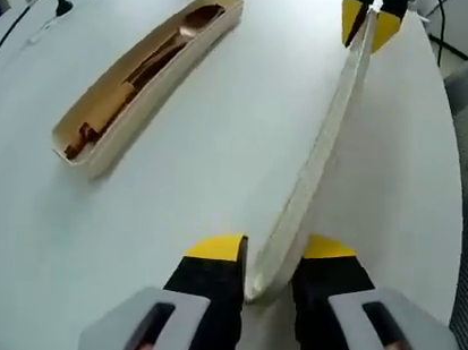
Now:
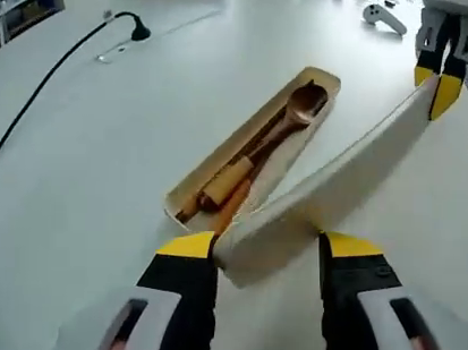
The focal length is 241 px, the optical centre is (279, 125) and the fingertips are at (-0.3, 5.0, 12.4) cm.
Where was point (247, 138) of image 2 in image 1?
[134, 66]
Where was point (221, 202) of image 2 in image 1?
[101, 129]
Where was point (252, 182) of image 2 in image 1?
[131, 103]
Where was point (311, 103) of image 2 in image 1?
[205, 22]
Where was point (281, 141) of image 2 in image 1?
[167, 60]
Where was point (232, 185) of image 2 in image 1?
[112, 111]
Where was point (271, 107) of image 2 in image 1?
[161, 33]
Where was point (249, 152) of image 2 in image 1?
[133, 77]
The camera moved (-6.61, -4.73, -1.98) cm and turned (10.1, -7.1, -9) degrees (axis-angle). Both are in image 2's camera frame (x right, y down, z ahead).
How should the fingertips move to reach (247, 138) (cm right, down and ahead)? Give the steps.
Match in image 1: (134, 66)
Lens distortion: too large to triangulate
Depth ≈ 21.6 cm
Right of the camera = (x - centre x) * depth / focal length = (247 - 279) * 21.6 / 241 = -2.9 cm
Down from the camera = (y - centre y) * depth / focal length = (138 - 125) * 21.6 / 241 = 1.2 cm
From the fingertips = (right, down, depth) - fingertips = (-2.9, 1.2, 21.6) - (-0.3, 5.0, 12.4) = (-2.6, -3.8, 9.2) cm
Is that point where the fingertips would close? no
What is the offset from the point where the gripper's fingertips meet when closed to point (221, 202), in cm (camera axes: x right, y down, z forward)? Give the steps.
Match in image 1: (101, 129)
Lens distortion: too large to triangulate
Depth ≈ 17.0 cm
Right of the camera ≈ -4.3 cm
Down from the camera ≈ 5.7 cm
From the fingertips = (right, down, depth) - fingertips = (-4.3, 5.7, 17.0) - (-0.3, 5.0, 12.4) = (-4.0, 0.7, 4.6) cm
Is that point where the fingertips would close? no
